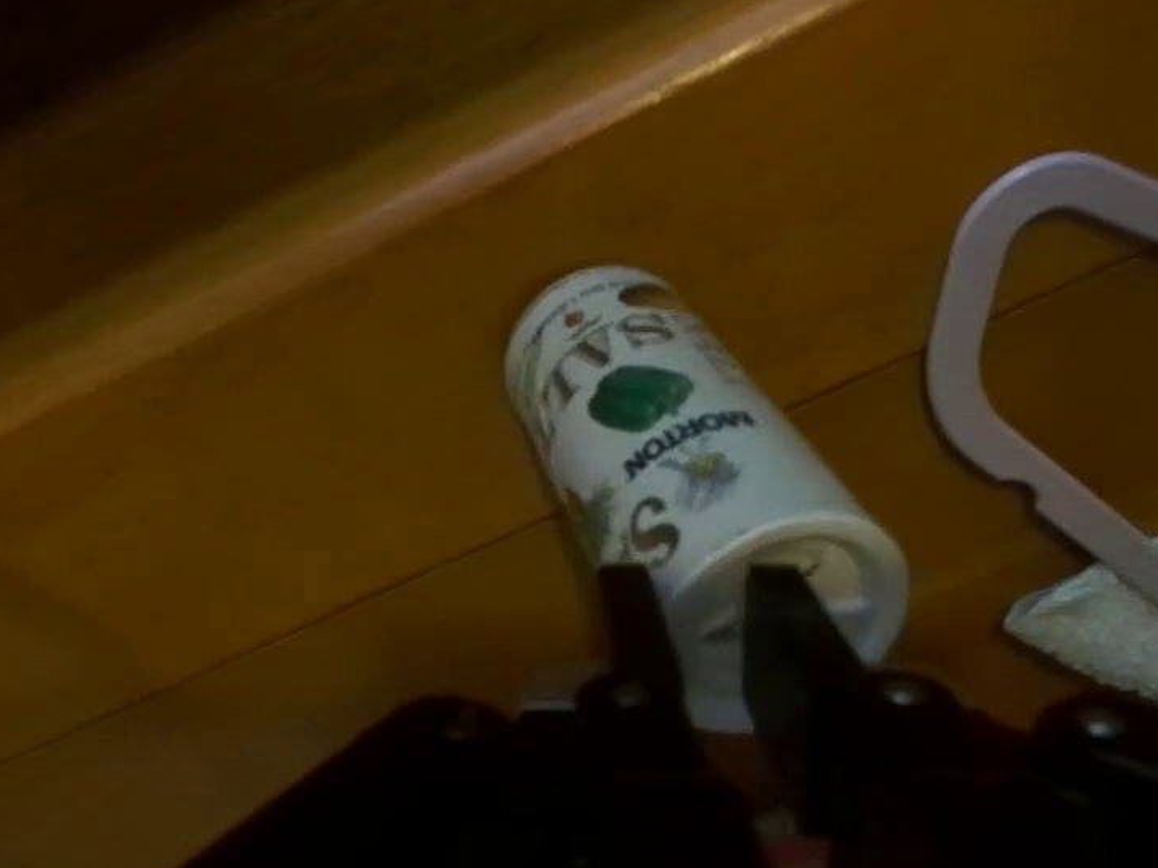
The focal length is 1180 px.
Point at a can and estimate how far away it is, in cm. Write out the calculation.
Pixel: (696, 483)
Edges: (586, 557), (789, 423)
Apparent size = √((789 - 586)² + (557 - 423)²) = 243 px
True size ≈ 3.8 cm
Distance from the camera = focal length · true size / apparent size = 1180 · 3.8 / 243 = 18.5 cm
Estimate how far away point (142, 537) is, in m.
0.265
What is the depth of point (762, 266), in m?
0.241
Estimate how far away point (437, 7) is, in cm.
44.8
